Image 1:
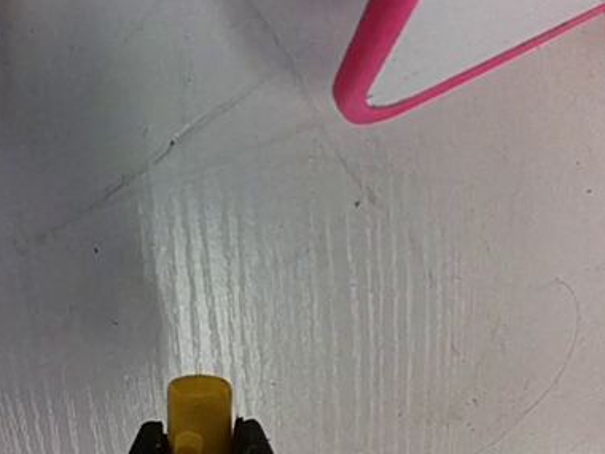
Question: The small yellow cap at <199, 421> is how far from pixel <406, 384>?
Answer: about 104 millimeters

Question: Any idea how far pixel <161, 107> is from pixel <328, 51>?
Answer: about 48 millimeters

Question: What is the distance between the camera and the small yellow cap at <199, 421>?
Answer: about 84 millimeters

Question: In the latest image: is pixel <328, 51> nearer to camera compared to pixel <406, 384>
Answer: yes

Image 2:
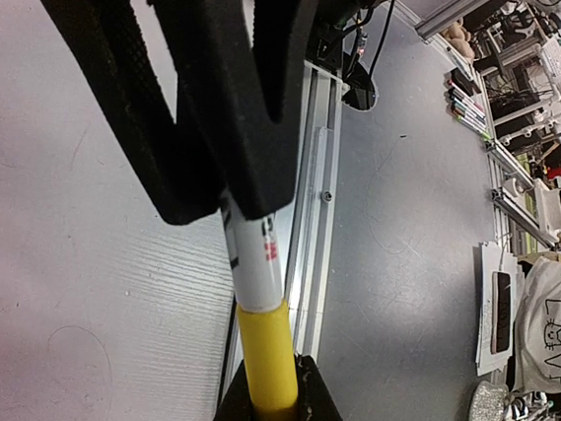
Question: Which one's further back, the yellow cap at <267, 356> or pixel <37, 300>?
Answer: pixel <37, 300>

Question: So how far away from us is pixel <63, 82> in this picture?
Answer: about 249 millimeters

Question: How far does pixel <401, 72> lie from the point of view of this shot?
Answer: about 519 millimeters

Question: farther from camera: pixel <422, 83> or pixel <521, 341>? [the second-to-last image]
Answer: pixel <521, 341>

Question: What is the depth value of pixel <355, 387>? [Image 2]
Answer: about 329 millimeters

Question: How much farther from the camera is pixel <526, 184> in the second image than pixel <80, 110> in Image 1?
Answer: 611 millimeters

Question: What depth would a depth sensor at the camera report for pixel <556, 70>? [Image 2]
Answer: about 1280 millimeters

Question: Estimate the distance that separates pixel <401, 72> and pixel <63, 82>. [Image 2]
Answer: about 506 millimeters

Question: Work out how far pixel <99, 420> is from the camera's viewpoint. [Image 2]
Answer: about 209 millimeters

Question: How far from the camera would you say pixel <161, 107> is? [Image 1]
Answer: about 127 millimeters

